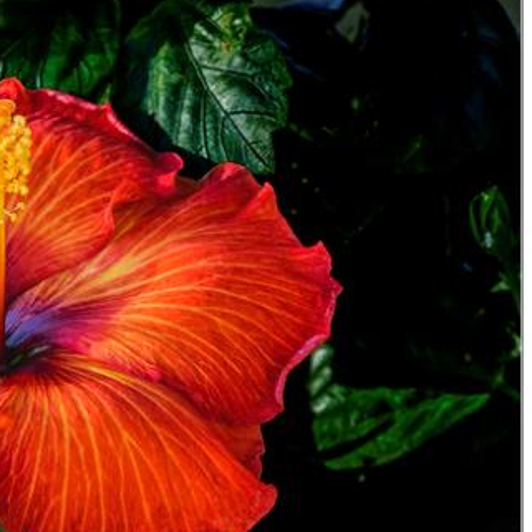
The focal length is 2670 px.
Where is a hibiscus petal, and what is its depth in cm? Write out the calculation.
Position in the image: (194, 297)
Opposite edges: (9, 314), (337, 290)
Size in pixels = √((337 - 9)² + (314 - 290)²) = 329 px
True size ≈ 7.9 cm
Distance = focal length · true size / size in pixels = 2670 · 7.9 / 329 = 64.1 cm
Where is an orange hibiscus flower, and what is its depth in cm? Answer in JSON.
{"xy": [15, 333], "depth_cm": 64.9}
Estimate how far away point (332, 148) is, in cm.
68.0
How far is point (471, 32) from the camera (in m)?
0.685
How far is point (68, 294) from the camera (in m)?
0.651
